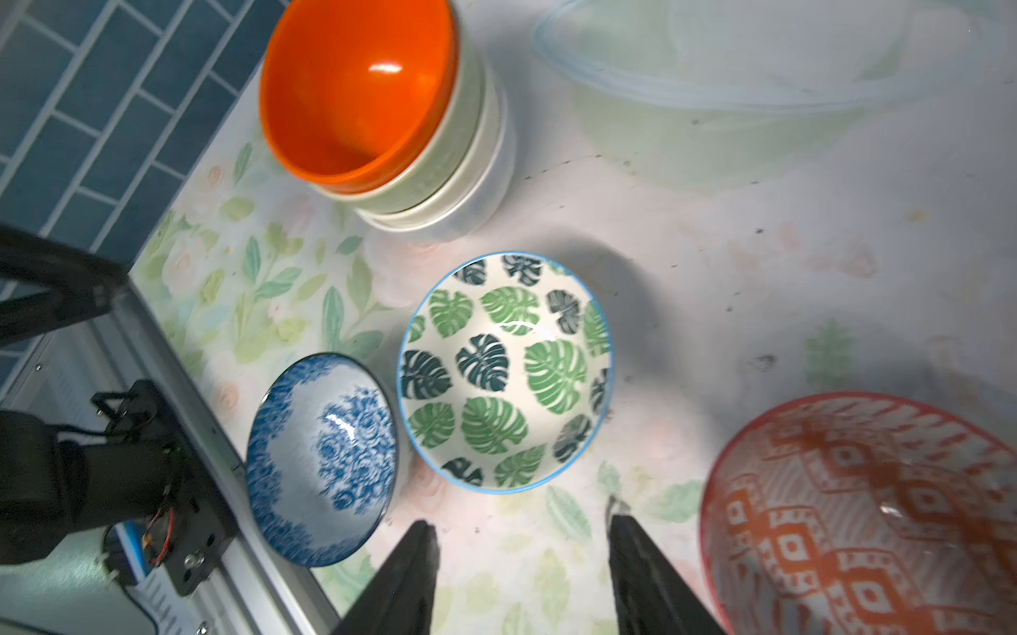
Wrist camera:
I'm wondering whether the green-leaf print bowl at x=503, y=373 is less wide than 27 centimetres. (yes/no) yes
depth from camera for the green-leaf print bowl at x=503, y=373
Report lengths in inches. 9.3
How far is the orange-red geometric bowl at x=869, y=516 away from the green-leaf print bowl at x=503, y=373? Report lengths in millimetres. 194
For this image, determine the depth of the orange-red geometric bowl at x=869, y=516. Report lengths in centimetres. 16.7
